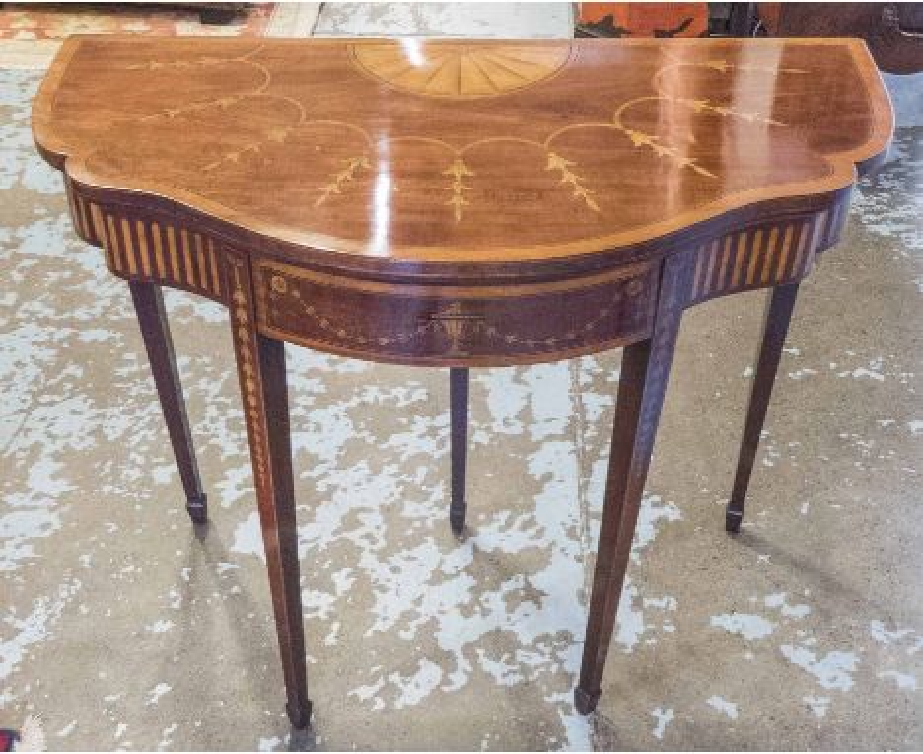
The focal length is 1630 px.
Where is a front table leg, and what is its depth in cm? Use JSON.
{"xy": [271, 482], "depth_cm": 189.8}
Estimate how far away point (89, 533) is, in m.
2.433
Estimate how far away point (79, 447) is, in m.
2.612
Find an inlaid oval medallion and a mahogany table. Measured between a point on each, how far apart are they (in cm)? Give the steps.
Inlaid oval medallion: pixel (458, 66), depth ~ 207.8 cm
Mahogany table: pixel (460, 220), depth ~ 171.9 cm
Gap across the image ~ 23.1 cm
Depth gap = 207.8 - 171.9 = 35.9 cm
Total distance = sqrt(gap across the image**2 + depth gap**2) = sqrt(23.1**2 + 35.9**2) = 42.7 cm
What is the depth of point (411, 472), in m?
2.561
